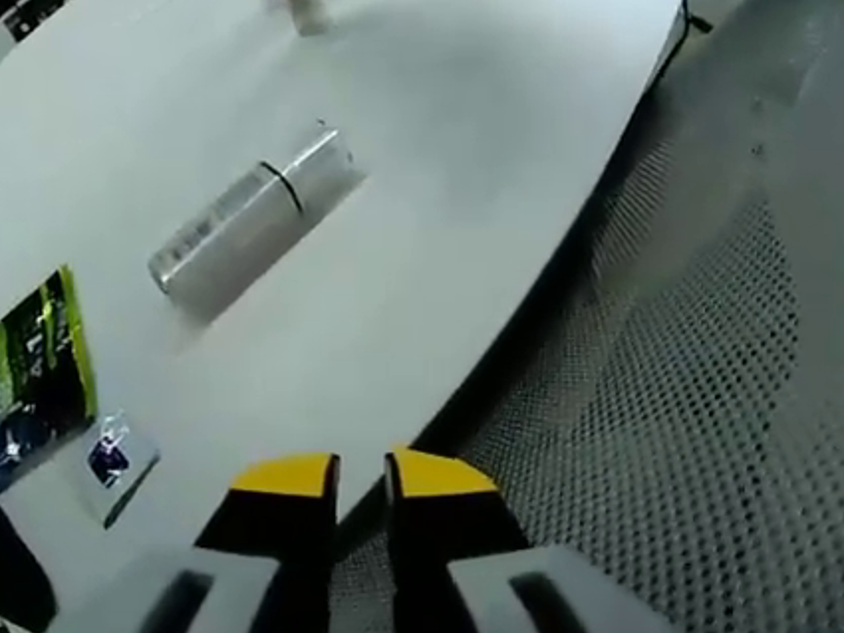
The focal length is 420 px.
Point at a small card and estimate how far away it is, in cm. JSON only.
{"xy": [114, 461], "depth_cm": 17.1}
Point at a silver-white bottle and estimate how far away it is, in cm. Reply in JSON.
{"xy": [249, 217], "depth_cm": 20.0}
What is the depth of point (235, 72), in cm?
30.9
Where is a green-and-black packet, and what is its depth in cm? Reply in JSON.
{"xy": [32, 376], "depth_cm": 19.8}
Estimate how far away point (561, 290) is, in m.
0.19
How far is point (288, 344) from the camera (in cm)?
19.1
